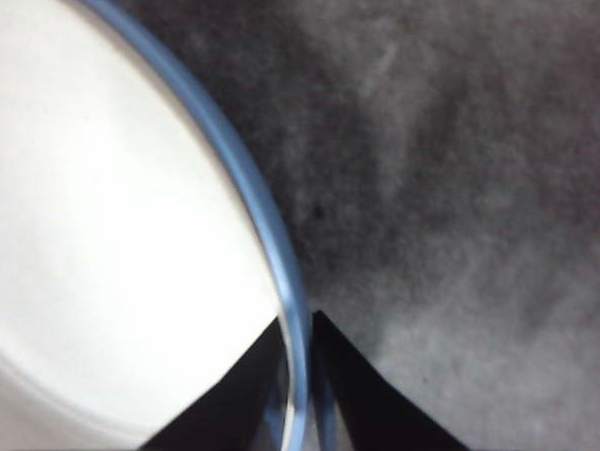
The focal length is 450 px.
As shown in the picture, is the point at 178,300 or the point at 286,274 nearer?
the point at 286,274

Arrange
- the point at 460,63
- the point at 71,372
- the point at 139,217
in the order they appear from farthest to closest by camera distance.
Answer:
the point at 71,372, the point at 139,217, the point at 460,63

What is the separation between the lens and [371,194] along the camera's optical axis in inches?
4.40

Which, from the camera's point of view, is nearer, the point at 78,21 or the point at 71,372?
the point at 78,21

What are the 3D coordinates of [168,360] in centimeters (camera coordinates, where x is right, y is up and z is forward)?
(-5.1, -5.2, 17.7)

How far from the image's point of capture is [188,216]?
0.141 metres

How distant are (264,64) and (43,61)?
0.073m

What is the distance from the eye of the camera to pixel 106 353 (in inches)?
7.63

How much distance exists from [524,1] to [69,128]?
13.2 centimetres

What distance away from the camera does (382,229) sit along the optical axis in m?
0.114

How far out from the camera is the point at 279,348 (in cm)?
10.1

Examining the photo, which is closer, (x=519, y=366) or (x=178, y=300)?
(x=519, y=366)

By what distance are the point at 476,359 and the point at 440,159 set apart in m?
0.055

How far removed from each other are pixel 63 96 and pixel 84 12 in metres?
0.036

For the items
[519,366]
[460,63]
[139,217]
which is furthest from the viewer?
[139,217]

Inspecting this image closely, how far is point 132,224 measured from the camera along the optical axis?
0.156 m

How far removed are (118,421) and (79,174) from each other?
116 mm

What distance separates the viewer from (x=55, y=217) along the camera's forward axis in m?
0.172

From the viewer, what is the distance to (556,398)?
0.374 feet

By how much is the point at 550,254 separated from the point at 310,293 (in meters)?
0.064

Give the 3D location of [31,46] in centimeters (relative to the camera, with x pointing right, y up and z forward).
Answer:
(-7.9, 5.2, 13.3)

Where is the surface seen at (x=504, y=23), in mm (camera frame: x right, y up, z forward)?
(38, 38, 85)

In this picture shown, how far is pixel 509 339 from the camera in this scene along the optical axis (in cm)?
11.2
